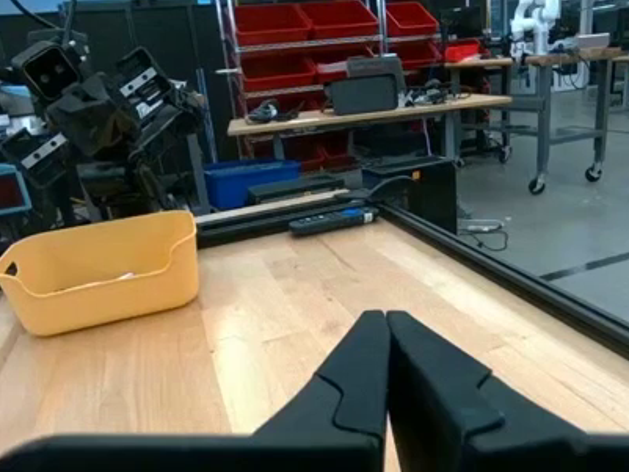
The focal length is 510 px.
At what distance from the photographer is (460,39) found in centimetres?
396.9

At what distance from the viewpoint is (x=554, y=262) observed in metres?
2.548

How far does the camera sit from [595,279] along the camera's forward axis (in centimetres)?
230.4

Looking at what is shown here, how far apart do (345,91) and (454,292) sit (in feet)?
9.032

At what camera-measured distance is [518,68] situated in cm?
354.2

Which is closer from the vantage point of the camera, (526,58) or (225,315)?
(225,315)

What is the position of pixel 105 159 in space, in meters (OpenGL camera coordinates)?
(-0.269, 0.099, -0.668)

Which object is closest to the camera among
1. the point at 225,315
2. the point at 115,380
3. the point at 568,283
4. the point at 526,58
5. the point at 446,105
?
the point at 115,380

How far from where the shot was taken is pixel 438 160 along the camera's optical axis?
271.1 cm

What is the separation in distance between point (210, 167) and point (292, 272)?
2.430 meters

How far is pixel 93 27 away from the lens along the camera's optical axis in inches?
139.97

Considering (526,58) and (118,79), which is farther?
(526,58)

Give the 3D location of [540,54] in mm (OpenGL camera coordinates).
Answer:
(1568, 1260, -3426)

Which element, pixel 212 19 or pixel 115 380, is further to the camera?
pixel 212 19

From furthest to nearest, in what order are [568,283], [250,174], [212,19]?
[212,19], [250,174], [568,283]

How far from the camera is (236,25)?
3415 millimetres

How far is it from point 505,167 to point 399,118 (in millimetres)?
1937

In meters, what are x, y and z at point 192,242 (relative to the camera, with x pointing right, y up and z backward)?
(-0.131, -0.007, -0.552)

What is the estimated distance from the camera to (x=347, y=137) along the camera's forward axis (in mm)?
3460

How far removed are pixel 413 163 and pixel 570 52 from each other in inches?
65.48

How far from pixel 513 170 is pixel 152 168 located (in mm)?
4179

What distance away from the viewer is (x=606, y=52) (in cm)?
346.4

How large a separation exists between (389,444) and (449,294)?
0.754ft
